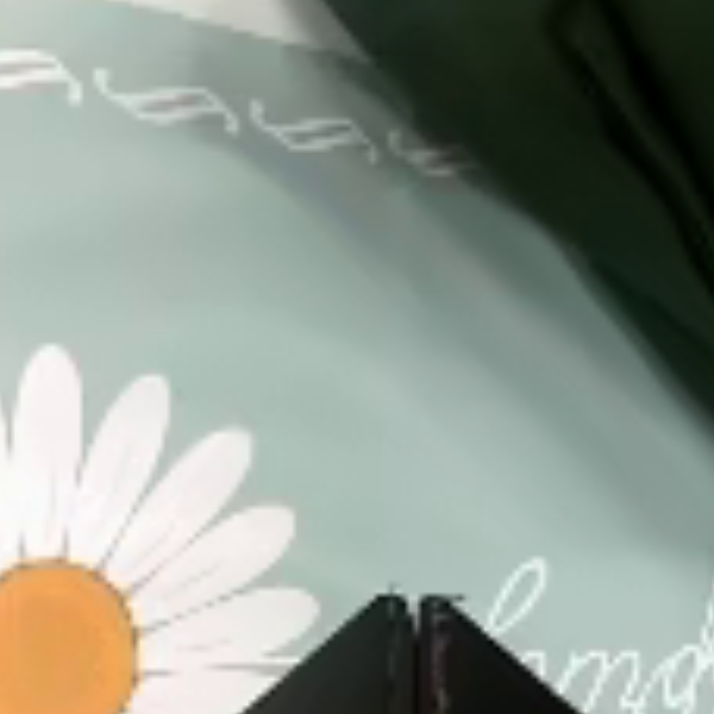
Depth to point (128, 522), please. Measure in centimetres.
Maybe 30.2 centimetres.
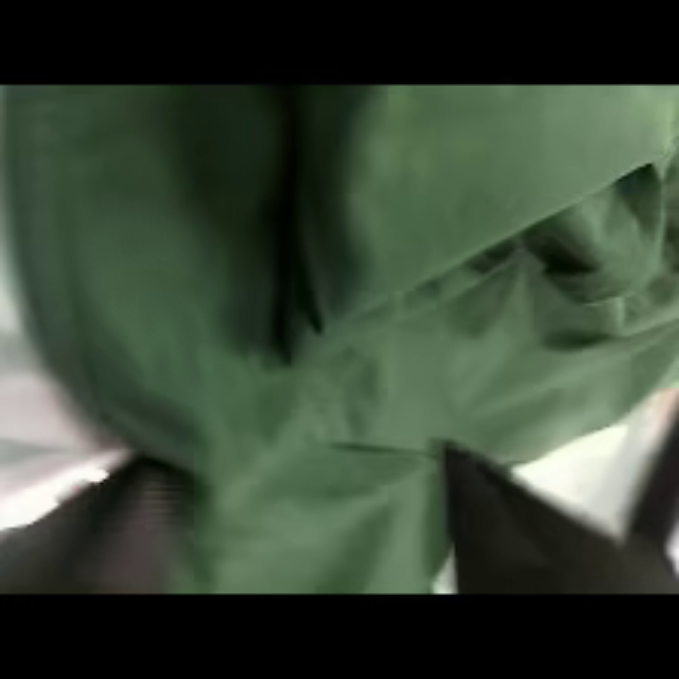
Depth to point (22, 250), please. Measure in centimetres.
Maybe 12.3 centimetres.
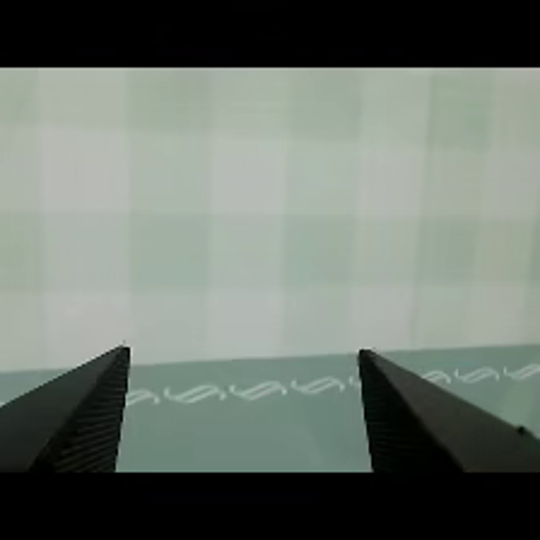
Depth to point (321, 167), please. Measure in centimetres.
Maybe 30.1 centimetres.
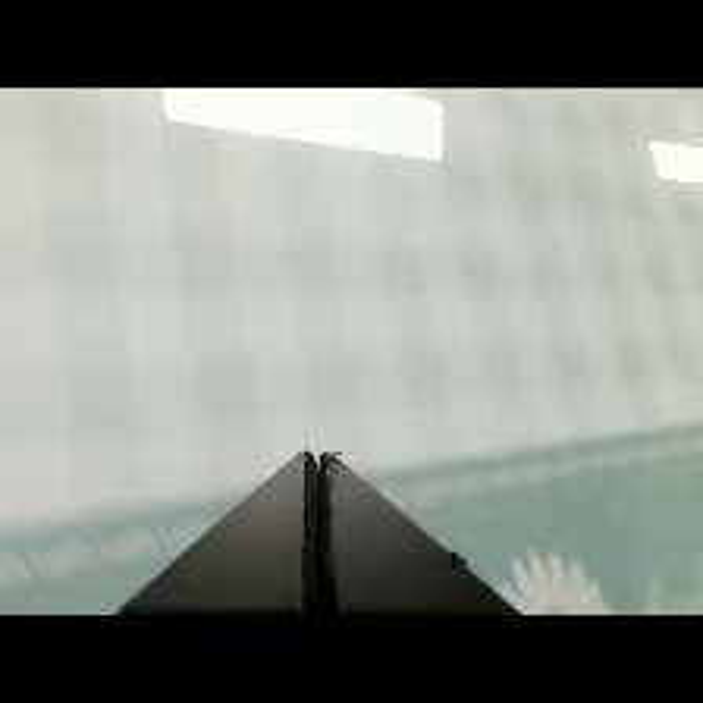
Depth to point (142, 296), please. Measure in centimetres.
Maybe 44.5 centimetres.
